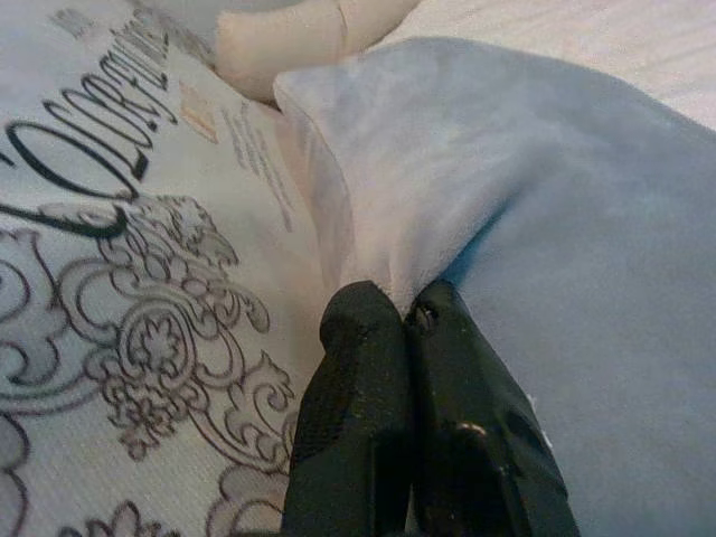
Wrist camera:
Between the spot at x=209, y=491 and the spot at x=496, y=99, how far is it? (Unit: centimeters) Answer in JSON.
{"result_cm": 16.3}
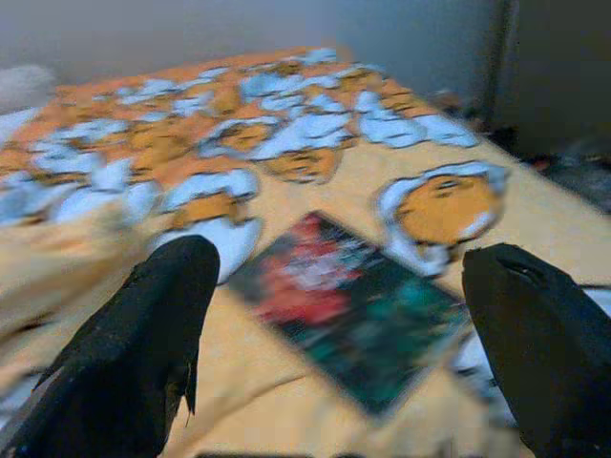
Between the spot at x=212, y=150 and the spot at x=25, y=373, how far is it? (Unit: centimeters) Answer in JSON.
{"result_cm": 44.6}
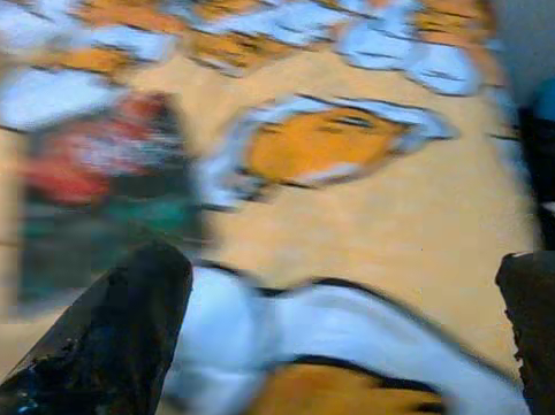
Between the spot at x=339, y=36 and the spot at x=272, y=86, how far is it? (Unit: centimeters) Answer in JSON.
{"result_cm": 15.8}
